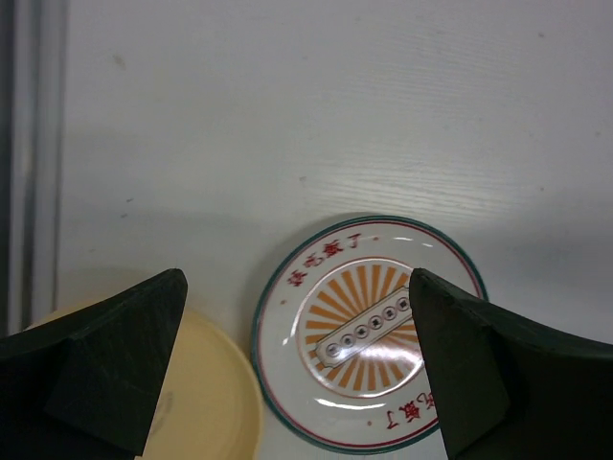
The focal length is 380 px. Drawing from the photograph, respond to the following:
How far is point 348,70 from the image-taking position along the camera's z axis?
290 millimetres

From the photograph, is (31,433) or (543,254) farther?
(543,254)

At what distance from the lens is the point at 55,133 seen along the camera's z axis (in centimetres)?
26.7

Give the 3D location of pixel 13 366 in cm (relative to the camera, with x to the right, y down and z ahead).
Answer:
(-5.0, 2.2, 6.3)

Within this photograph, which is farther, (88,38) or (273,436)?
(273,436)

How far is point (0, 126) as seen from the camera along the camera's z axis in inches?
10.37

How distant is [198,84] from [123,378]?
233mm

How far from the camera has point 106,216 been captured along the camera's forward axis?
277 mm

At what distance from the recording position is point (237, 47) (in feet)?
0.906

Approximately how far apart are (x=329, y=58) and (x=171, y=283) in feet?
0.739

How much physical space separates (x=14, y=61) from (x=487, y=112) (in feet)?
1.176

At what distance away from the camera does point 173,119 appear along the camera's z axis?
0.276m

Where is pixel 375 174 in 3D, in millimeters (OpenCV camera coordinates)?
(54, -49, 302)

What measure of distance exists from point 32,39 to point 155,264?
0.178m

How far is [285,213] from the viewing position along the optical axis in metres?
0.295

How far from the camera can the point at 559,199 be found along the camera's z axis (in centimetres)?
32.8

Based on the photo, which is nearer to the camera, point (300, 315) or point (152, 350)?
point (152, 350)

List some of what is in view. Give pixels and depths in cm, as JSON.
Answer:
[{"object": "yellow-orange plate", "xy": [215, 397], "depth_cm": 30.1}, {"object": "table", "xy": [335, 106], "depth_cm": 29.2}, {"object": "sunburst plate", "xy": [369, 331], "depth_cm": 31.3}]
